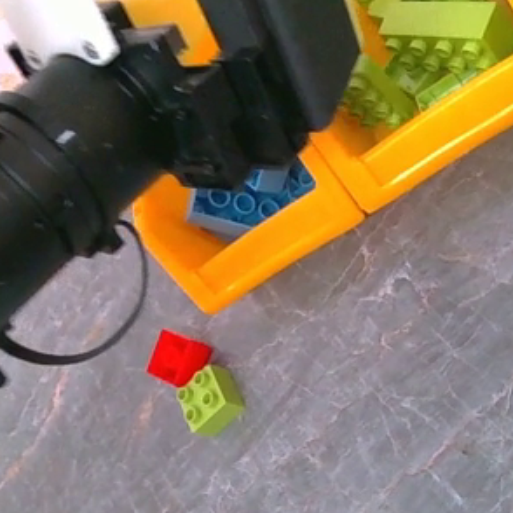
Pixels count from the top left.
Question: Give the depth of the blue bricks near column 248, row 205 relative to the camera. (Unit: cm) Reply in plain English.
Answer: Relative to the camera, the blue bricks near column 248, row 205 sits at a depth of 41.0 cm.

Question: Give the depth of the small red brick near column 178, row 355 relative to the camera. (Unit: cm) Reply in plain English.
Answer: Relative to the camera, the small red brick near column 178, row 355 sits at a depth of 44.2 cm.

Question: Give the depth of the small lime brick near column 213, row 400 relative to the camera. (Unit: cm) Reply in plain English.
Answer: Relative to the camera, the small lime brick near column 213, row 400 sits at a depth of 41.1 cm.

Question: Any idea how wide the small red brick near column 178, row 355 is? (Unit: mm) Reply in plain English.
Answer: The estimated width of the small red brick near column 178, row 355 is 34 mm.

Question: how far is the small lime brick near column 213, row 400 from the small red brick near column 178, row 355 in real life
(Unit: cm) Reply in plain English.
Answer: The straight-line distance between the small red brick near column 178, row 355 and the small lime brick near column 213, row 400 is 4.8 cm.

